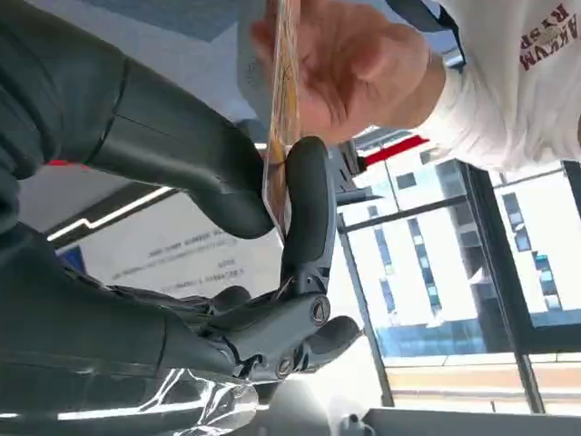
How far does the surface at <546, 109> lie from the point of view of this shot?

Maybe 634 millimeters.

Please tell me the depth of the surface at <508, 114> as seen from the camera.

Its depth is about 644 millimeters.

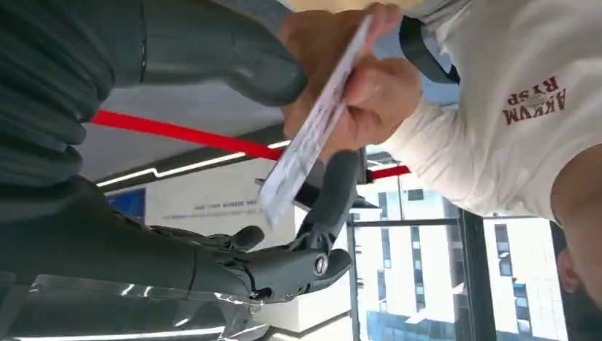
How far does the surface at <226, 210> lie from the point of view of this shot?

Maybe 3319 millimeters.

Please tell me the depth of the surface at <268, 17> as seen from the camera.

Its depth is about 1606 millimeters.

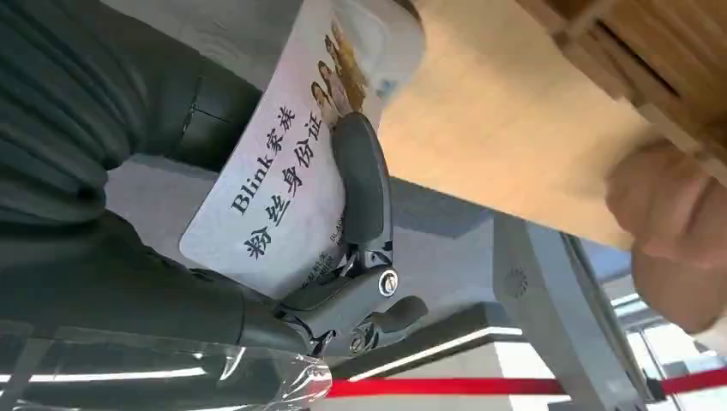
How far does the surface at <631, 175> lie from the point of view of this shot?

Maybe 290 millimeters.

Please tell me the depth of the surface at <584, 383> as seen from the camera.

Its depth is about 946 millimeters.

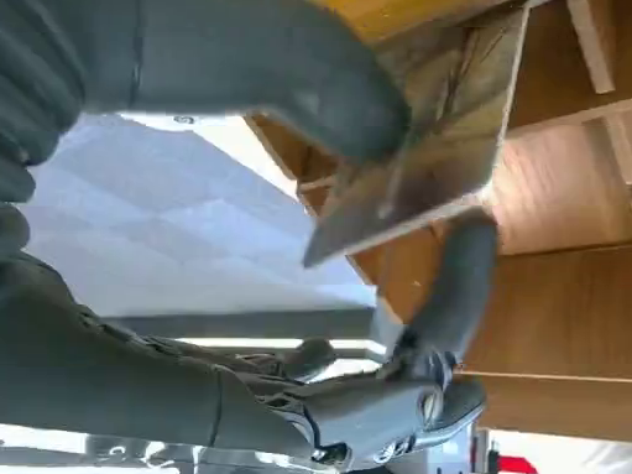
How far does the surface at <534, 323> lie from the point of view of this shot?

Maybe 208 millimeters.

Please tell me the depth of the surface at <395, 264> as seen from the camera.

Its depth is about 219 millimeters.

